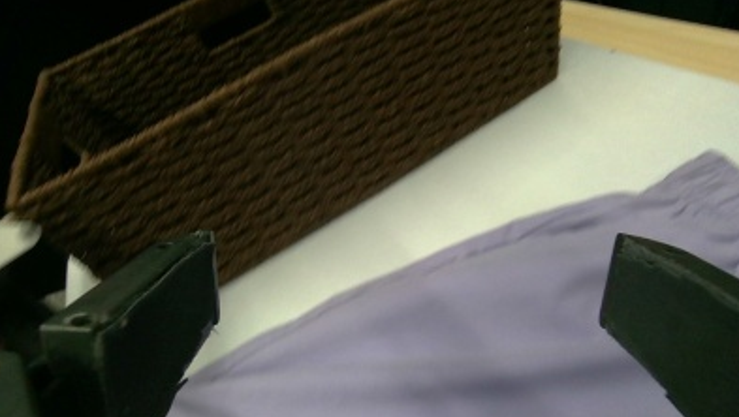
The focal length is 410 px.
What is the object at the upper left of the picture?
It is a dark brown woven basket.
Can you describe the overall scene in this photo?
A dark brown woven basket sits on a white surface, with a light purple cloth spread out in front of it. Two dark gripper fingers reach in from the left and right sides. A strip of light wood is visible at the top right.
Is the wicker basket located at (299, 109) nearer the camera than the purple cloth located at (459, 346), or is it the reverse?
the purple cloth
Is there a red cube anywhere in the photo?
No, there is no red cube in view.
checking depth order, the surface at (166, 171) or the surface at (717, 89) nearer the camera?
the surface at (166, 171)
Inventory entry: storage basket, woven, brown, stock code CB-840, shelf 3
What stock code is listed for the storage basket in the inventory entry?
CB-840
